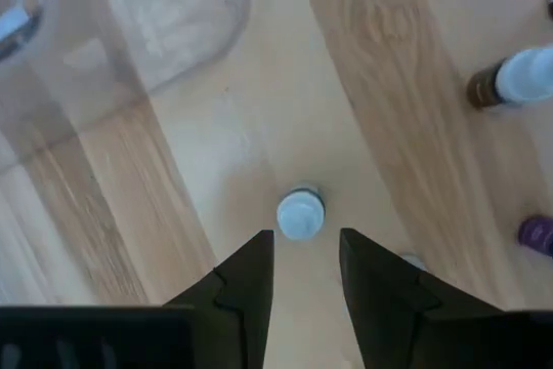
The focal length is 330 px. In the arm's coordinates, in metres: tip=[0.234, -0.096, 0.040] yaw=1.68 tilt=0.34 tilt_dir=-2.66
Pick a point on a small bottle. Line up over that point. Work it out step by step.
Small bottle: pixel (537, 73)
Spot straight below the gripper: (311, 237)
Offset right in the image ≈ 0.073 m
Offset up in the image ≈ 0.055 m
Image right, in the arm's axes = (cos(yaw), sin(yaw)) = (cos(1.68), sin(1.68)) = (-0.109, 0.994)
Image up, in the arm's axes = (-sin(yaw), cos(yaw)) = (-0.994, -0.109)
Move = offset right × image right + offset up × image up = 0.073 × (-0.109, 0.994) + 0.055 × (-0.994, -0.109) = (-0.063, 0.067) m
Target = tip + move = (0.234, -0.096) + (-0.063, 0.067) = (0.171, -0.029) m
Distance to move = √((-0.063)² + 0.067²) = 0.092 m
Lined up already (within 0.02 m)? 0.092 ≥ 0.02, so no
